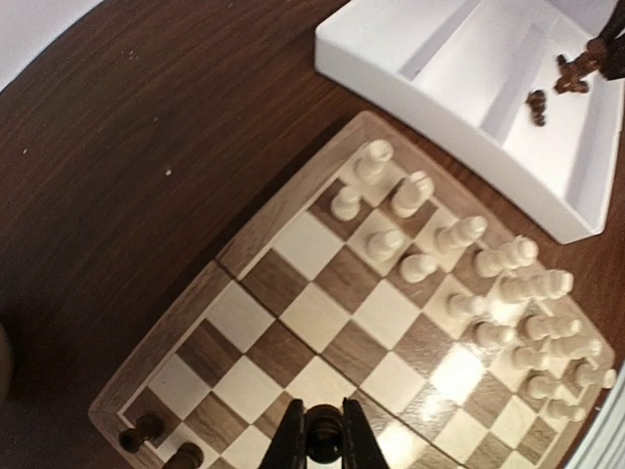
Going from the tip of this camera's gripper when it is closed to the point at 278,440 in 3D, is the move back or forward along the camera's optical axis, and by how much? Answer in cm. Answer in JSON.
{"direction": "back", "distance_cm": 2.4}

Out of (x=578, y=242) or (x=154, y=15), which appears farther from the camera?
(x=154, y=15)

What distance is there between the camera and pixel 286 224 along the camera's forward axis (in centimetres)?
19.3

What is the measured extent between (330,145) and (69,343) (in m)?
0.242

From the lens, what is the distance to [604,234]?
23.4 cm

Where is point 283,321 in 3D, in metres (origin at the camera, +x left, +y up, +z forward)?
(0.021, -0.044, 0.181)

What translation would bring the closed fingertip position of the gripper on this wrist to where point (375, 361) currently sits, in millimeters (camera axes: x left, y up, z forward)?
(-30, -14, 86)

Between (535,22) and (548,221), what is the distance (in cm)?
27.5

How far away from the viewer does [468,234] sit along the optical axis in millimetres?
162

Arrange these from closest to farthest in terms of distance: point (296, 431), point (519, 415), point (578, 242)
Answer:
point (296, 431)
point (519, 415)
point (578, 242)

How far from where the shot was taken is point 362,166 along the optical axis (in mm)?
195

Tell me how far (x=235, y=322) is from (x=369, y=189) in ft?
0.373

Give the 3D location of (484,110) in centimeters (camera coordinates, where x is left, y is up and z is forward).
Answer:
(-14.2, 11.6, 24.7)

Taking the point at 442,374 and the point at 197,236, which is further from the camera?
the point at 197,236

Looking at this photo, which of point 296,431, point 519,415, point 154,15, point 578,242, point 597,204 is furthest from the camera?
point 154,15

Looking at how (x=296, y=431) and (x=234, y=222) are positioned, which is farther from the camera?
(x=234, y=222)

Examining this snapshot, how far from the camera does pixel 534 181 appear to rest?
19.7cm

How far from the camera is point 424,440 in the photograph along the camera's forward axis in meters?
0.169

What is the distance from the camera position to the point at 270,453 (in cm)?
6.4

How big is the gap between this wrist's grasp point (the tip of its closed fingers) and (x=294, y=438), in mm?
25

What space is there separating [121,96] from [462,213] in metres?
0.296

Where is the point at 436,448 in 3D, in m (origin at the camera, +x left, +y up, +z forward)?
(-0.071, -0.127, 0.168)

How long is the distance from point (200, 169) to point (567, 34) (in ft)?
1.426

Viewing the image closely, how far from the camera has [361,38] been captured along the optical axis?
10.07 inches

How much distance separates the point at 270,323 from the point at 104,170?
0.184 m

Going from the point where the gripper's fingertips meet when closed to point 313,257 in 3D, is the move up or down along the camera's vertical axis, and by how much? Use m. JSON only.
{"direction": "up", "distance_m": 0.045}

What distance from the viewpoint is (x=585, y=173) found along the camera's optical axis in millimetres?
239
